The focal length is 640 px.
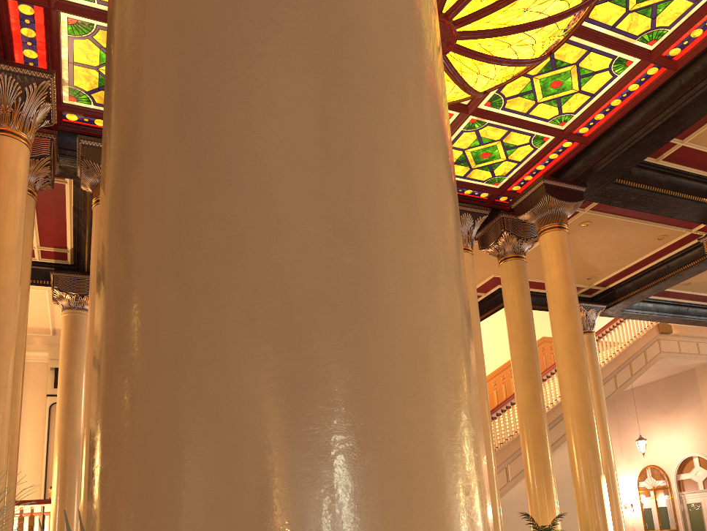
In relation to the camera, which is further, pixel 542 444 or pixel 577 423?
pixel 542 444

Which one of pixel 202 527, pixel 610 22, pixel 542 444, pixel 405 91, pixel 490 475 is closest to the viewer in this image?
pixel 202 527

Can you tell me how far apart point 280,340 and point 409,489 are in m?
0.14

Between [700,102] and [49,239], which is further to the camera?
[49,239]

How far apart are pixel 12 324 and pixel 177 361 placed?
512 cm

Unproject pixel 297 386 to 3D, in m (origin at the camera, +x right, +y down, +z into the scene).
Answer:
(-0.04, 0.08, 0.44)

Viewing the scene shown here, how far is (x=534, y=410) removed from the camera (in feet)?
24.2

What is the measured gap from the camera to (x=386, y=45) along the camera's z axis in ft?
1.95

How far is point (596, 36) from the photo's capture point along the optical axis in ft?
19.5

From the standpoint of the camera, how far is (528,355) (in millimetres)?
7661

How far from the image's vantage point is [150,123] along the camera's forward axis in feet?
1.82

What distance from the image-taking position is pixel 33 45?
19.2ft

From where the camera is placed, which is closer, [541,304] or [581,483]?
[581,483]

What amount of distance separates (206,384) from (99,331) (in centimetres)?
15

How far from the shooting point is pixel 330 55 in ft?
1.83

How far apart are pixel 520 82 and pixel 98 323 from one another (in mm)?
6475

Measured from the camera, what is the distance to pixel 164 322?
0.48m

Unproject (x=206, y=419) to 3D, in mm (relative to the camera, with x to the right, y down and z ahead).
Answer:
(-99, 105, 433)

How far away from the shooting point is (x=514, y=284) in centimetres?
806

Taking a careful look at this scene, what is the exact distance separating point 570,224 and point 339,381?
9457mm

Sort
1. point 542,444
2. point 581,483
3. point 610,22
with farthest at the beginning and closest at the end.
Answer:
point 542,444 > point 581,483 > point 610,22

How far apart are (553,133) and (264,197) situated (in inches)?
283

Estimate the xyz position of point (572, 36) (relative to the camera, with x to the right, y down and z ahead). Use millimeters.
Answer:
(1940, -2016, 5983)
